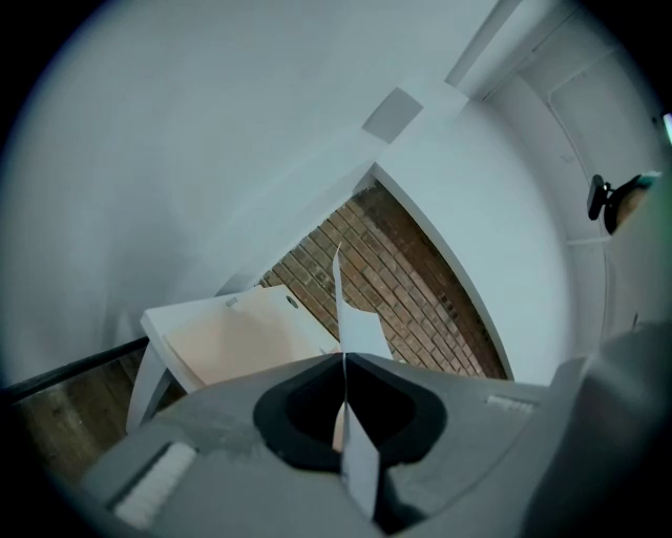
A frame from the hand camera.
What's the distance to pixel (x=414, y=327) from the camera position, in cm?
74.4 centimeters.

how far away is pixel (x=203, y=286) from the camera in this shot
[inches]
19.4 inches.

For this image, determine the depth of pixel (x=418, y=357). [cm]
74.3 centimeters.

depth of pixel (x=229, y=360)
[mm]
171 millimeters.

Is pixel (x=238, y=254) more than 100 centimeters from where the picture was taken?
No.

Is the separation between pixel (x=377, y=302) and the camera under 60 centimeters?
No.

